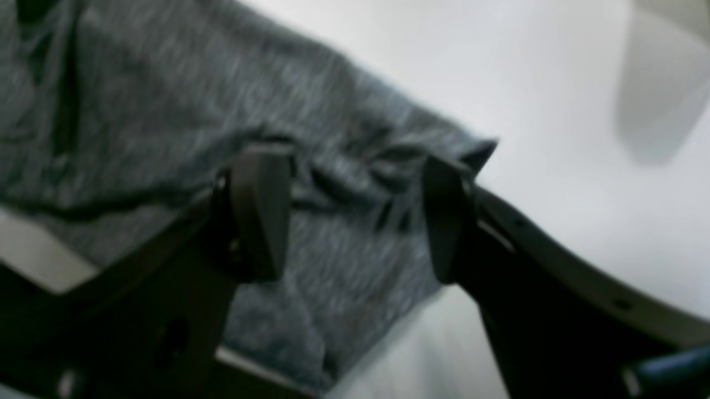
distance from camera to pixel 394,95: 21.2 centimetres
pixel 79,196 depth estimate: 15.3 centimetres
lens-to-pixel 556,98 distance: 25.0 centimetres
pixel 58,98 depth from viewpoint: 15.7 centimetres
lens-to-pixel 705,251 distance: 26.2 centimetres
